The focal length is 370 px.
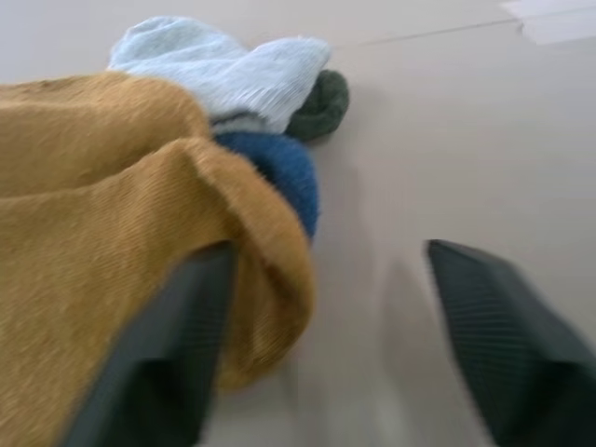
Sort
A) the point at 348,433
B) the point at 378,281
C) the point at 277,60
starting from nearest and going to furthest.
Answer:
1. the point at 348,433
2. the point at 378,281
3. the point at 277,60

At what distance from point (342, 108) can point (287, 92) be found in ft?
0.14

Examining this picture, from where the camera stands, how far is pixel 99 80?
166 mm

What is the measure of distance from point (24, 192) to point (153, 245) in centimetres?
5.8

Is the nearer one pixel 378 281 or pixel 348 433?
pixel 348 433

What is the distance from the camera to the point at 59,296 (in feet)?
0.34

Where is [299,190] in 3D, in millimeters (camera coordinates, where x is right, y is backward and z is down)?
(1, -119, -11)

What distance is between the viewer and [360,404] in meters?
0.10

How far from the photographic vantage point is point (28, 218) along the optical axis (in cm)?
11.6

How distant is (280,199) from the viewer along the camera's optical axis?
0.10 m

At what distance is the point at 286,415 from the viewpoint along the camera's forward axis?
0.314 feet

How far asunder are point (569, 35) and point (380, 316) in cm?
19.4

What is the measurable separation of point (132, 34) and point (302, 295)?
22.2cm

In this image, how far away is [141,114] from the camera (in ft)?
0.44

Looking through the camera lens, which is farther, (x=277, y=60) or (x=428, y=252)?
(x=277, y=60)

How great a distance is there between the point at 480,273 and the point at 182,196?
80 millimetres

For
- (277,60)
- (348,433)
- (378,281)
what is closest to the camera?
(348,433)

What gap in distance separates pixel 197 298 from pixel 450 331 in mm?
63

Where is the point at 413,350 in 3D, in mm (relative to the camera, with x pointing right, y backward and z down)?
(32, -101, 35)

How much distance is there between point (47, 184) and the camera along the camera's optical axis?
0.12 m

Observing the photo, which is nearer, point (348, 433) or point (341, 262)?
point (348, 433)

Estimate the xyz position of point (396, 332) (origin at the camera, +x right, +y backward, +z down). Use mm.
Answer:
(28, -105, 31)

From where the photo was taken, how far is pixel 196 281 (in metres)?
0.08
